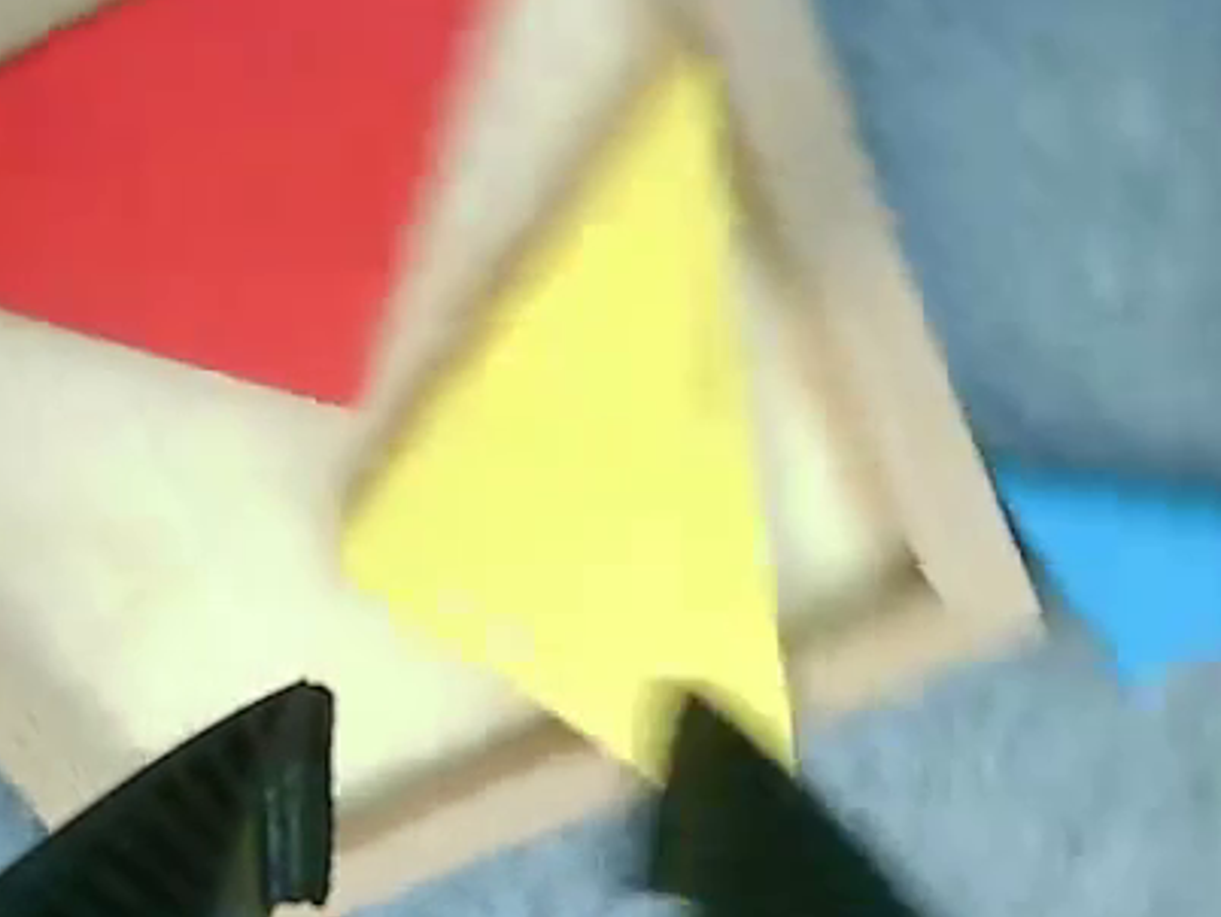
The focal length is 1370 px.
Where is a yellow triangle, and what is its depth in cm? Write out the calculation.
Location: (560, 520)
Endpoints: (393, 449), (746, 410)
Size in pixels = sqrt((746 - 393)^2 + (449 - 410)^2) = 355 px
Real size ≈ 4.0 cm
Distance from the camera = focal length * real size / size in pixels = 1370 * 4.0 / 355 = 15.4 cm
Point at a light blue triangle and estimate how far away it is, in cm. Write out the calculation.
Location: (1173, 575)
Endpoints: (1157, 676), (1180, 489)
Size in pixels = sqrt((1180 - 1157)^2 + (676 - 489)^2) = 188 px
Real size ≈ 2.2 cm
Distance from the camera = focal length * real size / size in pixels = 1370 * 2.2 / 188 = 16.0 cm
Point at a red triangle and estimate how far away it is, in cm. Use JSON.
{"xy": [183, 180], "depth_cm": 14.0}
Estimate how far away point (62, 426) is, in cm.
16.0
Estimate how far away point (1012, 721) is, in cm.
17.9
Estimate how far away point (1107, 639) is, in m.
0.162
